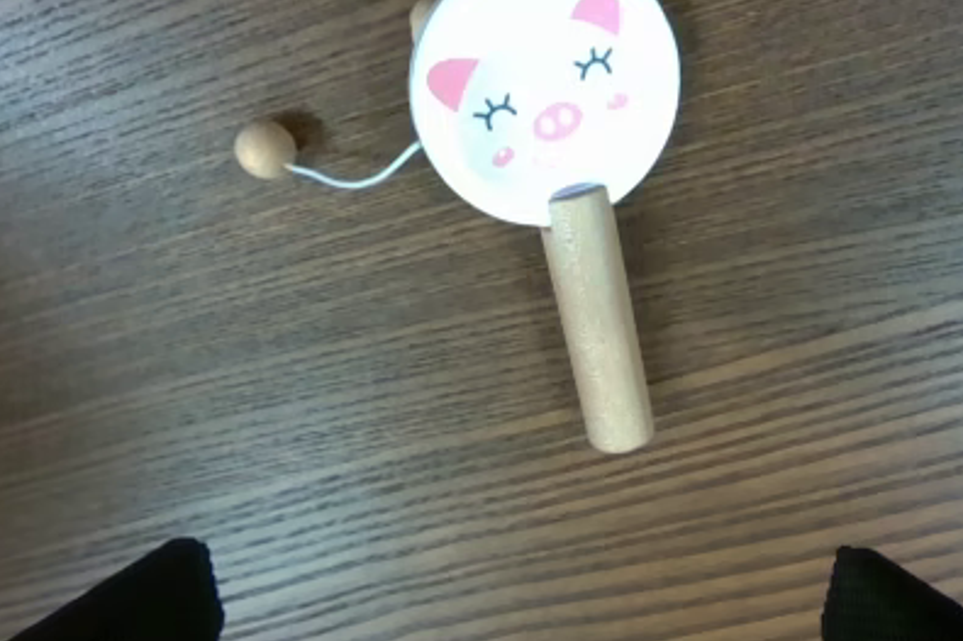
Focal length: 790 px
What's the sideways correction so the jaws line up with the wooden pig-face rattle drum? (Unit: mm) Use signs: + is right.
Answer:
+4
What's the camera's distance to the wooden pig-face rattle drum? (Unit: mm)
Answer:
141
